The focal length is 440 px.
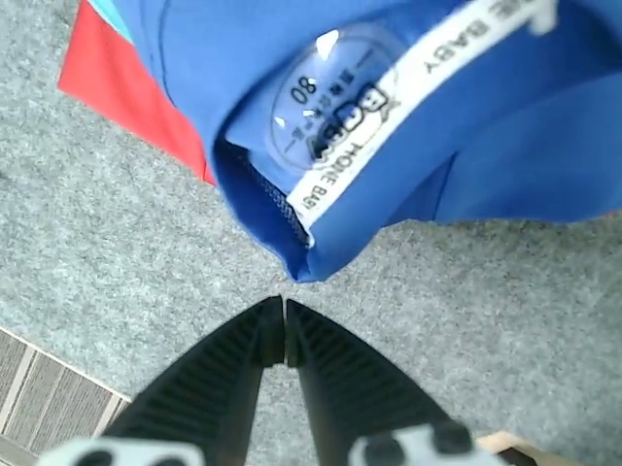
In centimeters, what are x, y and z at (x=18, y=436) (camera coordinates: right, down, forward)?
(-67.7, 47.2, 101.7)

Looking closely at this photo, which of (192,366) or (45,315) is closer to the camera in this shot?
(192,366)

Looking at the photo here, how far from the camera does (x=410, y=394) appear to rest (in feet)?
0.294

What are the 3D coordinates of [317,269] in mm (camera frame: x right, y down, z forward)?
(3, 11, 140)

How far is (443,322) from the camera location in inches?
8.05

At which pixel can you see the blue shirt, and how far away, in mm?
[389,97], 87 mm

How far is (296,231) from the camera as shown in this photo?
14.8 cm

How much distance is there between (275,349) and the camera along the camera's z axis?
0.121 m

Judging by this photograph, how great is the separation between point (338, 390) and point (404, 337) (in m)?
0.123

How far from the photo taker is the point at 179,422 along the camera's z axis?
0.273ft

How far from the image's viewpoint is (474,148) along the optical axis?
0.417 feet

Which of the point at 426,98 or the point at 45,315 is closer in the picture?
the point at 426,98

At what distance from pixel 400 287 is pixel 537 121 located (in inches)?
3.98

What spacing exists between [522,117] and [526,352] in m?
0.125

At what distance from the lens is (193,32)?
0.079 m

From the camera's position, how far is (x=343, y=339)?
11.0cm

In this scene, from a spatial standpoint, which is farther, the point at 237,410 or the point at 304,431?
the point at 304,431

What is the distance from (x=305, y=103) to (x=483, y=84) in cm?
3.5
